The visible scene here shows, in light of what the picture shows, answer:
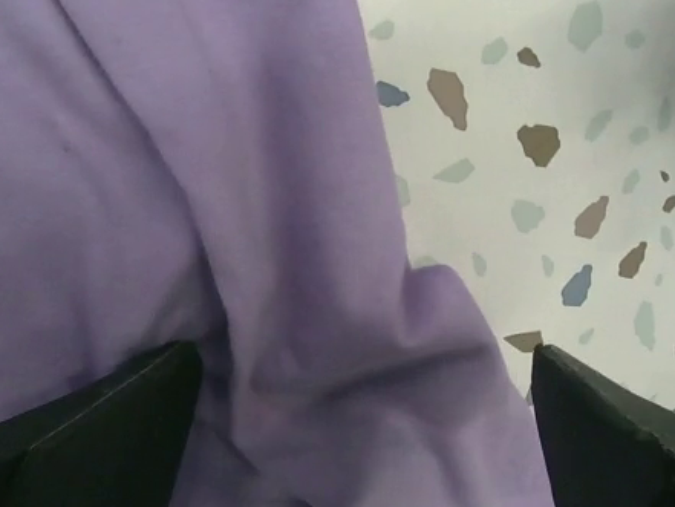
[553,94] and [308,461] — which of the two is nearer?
[308,461]

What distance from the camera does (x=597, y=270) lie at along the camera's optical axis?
21.9 centimetres

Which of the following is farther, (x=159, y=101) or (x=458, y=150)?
(x=458, y=150)

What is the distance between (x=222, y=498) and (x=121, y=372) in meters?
0.055

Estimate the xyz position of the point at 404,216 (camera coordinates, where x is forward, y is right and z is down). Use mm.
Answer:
(180, 21, -11)

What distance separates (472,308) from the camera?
0.176 meters

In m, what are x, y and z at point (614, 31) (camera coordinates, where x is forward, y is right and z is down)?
(0.210, 0.102, -0.082)

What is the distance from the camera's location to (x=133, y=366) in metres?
0.127

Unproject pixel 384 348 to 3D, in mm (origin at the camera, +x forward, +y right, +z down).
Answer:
(163, 13, 26)

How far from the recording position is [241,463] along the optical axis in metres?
0.159

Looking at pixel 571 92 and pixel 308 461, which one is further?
pixel 571 92

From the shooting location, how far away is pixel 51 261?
0.138m

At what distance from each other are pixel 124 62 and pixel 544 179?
137 mm

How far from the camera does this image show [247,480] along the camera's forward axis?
0.160 metres

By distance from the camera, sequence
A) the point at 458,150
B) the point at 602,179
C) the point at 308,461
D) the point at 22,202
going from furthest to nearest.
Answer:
1. the point at 602,179
2. the point at 458,150
3. the point at 308,461
4. the point at 22,202

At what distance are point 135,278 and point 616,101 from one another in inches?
7.00

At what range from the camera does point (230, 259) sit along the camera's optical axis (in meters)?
0.147

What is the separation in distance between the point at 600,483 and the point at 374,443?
81 mm

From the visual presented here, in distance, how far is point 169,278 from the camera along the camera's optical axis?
14.7 centimetres

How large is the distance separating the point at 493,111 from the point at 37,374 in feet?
0.484

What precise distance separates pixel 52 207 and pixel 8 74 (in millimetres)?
28

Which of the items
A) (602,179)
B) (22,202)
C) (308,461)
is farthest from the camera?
(602,179)

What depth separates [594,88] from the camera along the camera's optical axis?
209 mm
